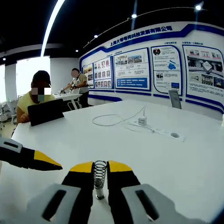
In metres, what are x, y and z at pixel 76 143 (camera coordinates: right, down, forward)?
(-0.120, 0.108, 0.306)

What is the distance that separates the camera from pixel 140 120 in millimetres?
440

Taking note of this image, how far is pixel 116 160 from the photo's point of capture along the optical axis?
0.770 feet

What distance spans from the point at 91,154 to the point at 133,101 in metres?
0.88

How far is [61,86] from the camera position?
4.03 m

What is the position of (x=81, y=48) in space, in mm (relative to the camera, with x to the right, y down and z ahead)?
(-1313, -3011, 3732)

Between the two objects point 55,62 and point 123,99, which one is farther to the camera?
point 55,62

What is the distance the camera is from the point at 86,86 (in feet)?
8.53

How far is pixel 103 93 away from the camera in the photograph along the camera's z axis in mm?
3484

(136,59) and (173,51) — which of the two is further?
(136,59)

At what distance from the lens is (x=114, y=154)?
0.844ft

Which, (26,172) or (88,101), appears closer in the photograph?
(26,172)

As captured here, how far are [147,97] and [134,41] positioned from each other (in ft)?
4.94

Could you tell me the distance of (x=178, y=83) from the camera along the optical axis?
5.223 ft

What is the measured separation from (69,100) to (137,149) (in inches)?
85.16

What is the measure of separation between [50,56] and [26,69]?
128.2 centimetres

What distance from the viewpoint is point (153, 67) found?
1.92 metres
